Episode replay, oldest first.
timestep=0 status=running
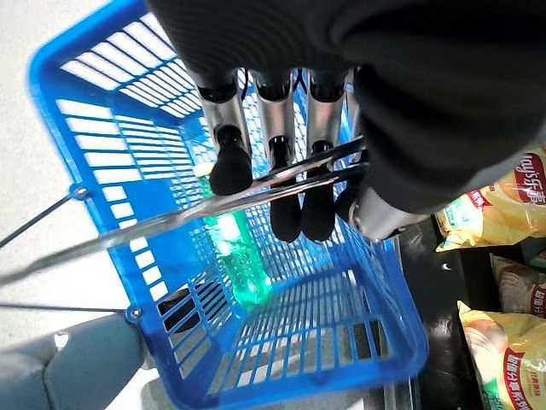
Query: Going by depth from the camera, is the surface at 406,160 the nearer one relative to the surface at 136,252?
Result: Yes
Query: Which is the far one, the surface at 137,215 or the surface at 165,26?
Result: The surface at 137,215
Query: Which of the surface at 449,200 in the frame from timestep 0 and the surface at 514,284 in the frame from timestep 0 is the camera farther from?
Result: The surface at 514,284 in the frame from timestep 0
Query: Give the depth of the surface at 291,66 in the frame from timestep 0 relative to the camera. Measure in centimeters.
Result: Around 7.2cm
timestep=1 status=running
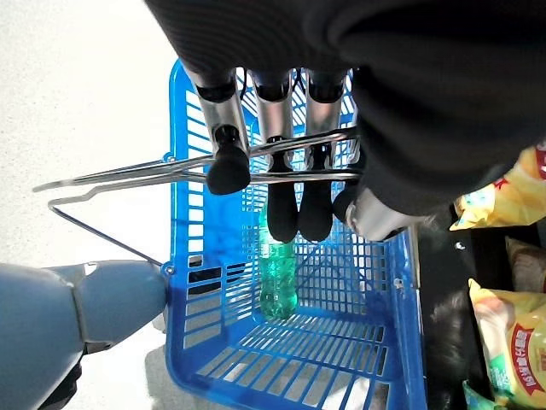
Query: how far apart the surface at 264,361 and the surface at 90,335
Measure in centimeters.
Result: Around 20.6cm
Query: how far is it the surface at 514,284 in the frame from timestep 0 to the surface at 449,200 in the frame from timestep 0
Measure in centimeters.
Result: Around 50.7cm
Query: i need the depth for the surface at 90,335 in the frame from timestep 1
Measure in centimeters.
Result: Around 17.5cm
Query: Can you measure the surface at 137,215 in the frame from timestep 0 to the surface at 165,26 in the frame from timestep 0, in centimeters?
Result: Around 26.3cm
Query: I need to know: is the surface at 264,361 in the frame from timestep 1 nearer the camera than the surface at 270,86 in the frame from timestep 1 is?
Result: No
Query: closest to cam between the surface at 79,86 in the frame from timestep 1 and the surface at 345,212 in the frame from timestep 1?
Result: The surface at 345,212 in the frame from timestep 1
